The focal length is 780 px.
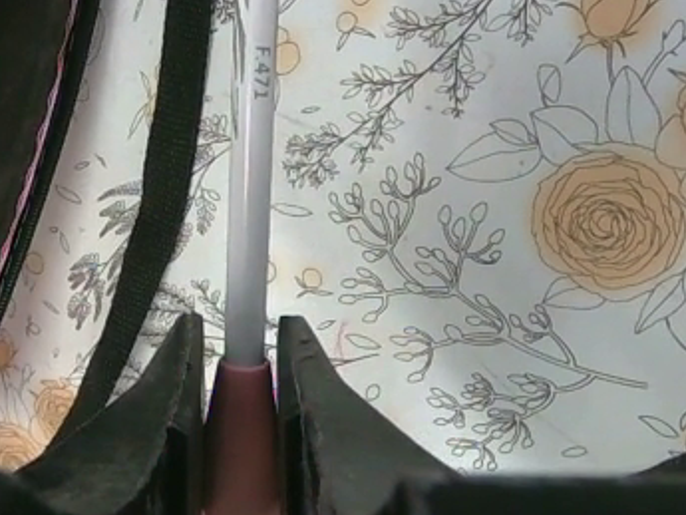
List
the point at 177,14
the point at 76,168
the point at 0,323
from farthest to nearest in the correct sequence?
the point at 0,323 > the point at 76,168 > the point at 177,14

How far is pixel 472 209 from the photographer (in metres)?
0.229

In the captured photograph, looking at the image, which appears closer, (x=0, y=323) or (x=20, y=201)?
(x=20, y=201)

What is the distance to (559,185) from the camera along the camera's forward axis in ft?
0.717

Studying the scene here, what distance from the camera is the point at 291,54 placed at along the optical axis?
0.773 ft

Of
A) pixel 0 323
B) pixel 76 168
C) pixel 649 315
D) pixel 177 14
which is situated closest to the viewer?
pixel 649 315

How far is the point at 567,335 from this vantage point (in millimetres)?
228

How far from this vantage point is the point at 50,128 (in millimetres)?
257

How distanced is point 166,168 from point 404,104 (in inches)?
3.37

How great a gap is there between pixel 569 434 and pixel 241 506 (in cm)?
13.6

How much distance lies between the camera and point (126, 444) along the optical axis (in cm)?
8.5

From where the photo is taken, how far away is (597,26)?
0.674 feet

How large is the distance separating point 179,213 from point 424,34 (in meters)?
0.101

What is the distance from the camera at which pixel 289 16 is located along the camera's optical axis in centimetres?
23.3

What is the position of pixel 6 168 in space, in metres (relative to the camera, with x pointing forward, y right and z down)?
(0.255, -0.115, -0.031)

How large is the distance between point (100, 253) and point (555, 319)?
0.523ft

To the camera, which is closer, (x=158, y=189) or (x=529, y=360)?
(x=529, y=360)

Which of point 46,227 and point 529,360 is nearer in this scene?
point 529,360

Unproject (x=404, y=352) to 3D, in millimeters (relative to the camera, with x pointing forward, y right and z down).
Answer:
(247, 18, 29)

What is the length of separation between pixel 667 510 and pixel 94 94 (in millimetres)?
260

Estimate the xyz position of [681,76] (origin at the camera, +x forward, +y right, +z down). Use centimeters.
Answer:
(20.2, 8.3, -4.5)

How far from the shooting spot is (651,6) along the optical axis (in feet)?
0.657

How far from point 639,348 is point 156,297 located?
157 millimetres
